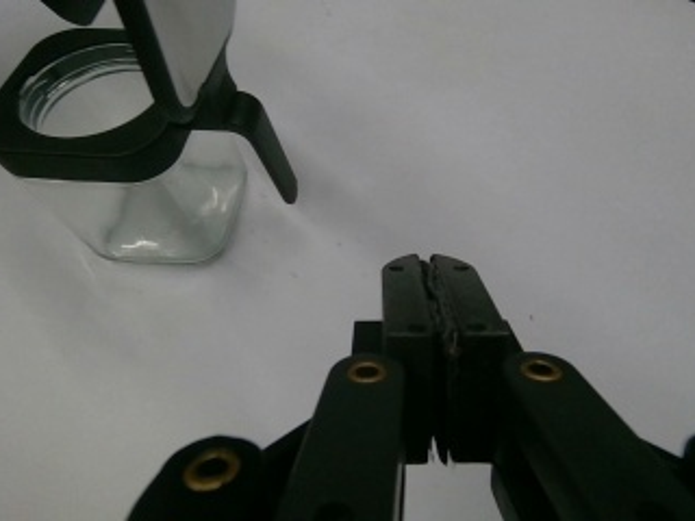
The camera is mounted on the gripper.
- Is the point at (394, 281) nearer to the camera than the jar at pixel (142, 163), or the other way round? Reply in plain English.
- The point at (394, 281) is closer to the camera.
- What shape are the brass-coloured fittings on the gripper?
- Round rings.
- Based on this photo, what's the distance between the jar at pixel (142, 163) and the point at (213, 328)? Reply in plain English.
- Roughly 83mm in a straight line.
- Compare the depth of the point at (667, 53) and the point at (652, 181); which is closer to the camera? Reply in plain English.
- The point at (652, 181) is nearer.
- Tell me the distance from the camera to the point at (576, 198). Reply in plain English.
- It's about 242mm away.
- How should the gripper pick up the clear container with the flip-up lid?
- Grip it gently but firmly around its body, without pulling on the hinged lid, because it looks like breakable glass.
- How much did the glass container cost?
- Can't tell from the photo.
